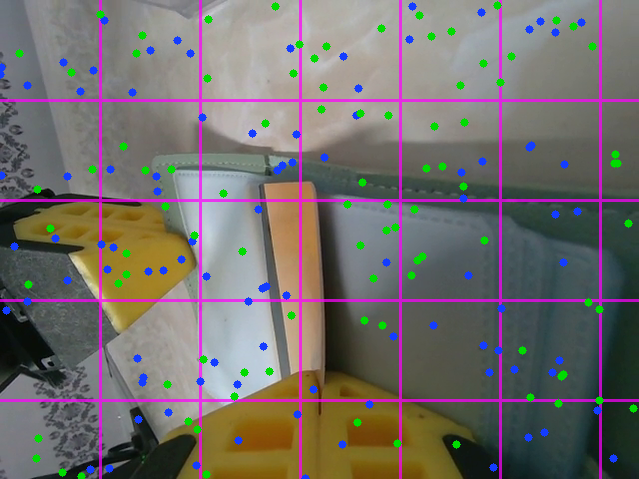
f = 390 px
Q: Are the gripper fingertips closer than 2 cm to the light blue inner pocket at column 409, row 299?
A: No.
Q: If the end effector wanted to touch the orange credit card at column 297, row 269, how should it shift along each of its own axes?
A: Left by 0.6 cm, up by 2.3 cm, forward by 1.9 cm.
